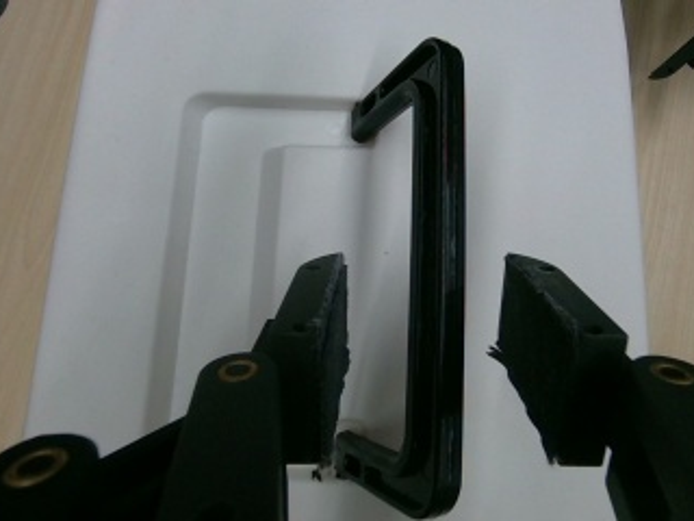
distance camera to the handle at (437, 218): 8.8 cm.
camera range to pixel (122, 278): 14.9 cm.
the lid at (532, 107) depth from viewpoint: 15.4 cm.
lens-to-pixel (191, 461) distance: 5.4 cm.
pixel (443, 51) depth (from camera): 9.3 cm.
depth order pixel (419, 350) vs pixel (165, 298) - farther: Pixel (165, 298).
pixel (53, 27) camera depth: 31.9 cm.
